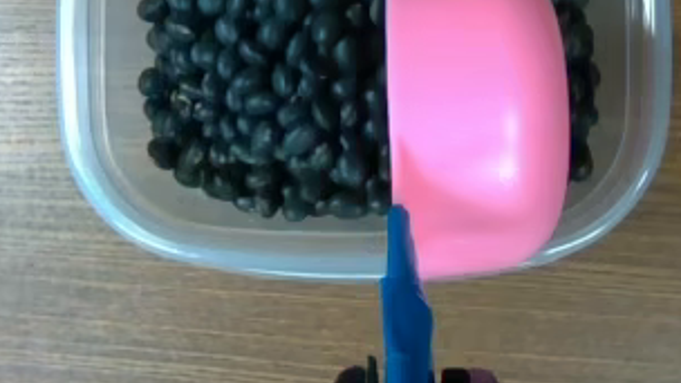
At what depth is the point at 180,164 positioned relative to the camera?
0.219 metres

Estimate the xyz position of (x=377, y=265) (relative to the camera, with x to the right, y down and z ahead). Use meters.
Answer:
(0.010, 0.019, 0.191)

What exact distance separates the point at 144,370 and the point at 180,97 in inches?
4.43

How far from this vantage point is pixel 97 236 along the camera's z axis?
0.910 ft

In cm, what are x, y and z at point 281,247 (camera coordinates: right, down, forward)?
(-1.5, 1.5, 19.7)

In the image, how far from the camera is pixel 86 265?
0.914 ft

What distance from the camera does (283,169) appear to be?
218 mm

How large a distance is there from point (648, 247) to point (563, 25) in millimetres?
94

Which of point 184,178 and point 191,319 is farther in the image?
point 191,319

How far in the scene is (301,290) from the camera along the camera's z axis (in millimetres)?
269

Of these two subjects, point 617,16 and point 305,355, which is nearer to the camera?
point 617,16

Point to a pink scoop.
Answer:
[478,108]

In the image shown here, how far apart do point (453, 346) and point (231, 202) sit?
9.9 cm

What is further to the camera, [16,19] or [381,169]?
[16,19]

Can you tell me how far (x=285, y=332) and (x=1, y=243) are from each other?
0.110 meters

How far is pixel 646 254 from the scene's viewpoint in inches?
9.94

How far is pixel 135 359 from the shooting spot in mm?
279

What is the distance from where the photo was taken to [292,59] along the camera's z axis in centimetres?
20.6
